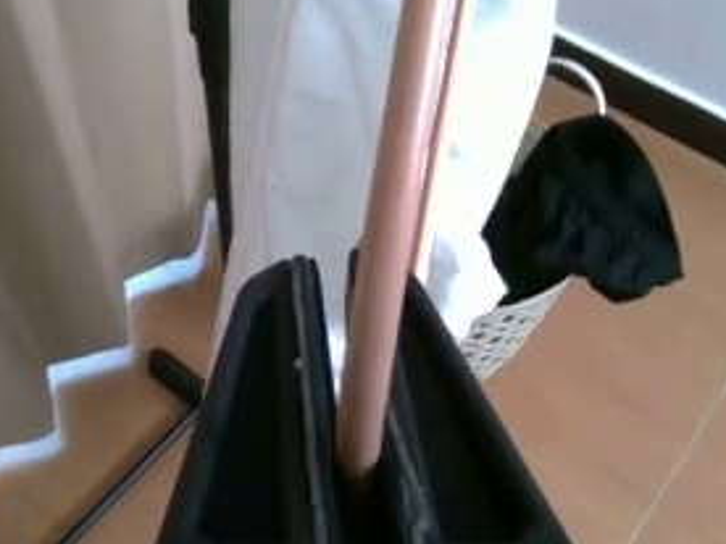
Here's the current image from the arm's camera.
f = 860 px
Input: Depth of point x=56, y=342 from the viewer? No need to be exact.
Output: 126 centimetres
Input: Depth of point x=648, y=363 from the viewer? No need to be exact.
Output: 148 centimetres
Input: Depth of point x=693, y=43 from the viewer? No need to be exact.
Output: 161 centimetres
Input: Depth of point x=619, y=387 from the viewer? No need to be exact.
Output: 145 centimetres
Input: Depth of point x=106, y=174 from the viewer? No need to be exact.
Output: 119 centimetres
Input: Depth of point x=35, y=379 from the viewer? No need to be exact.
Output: 120 centimetres
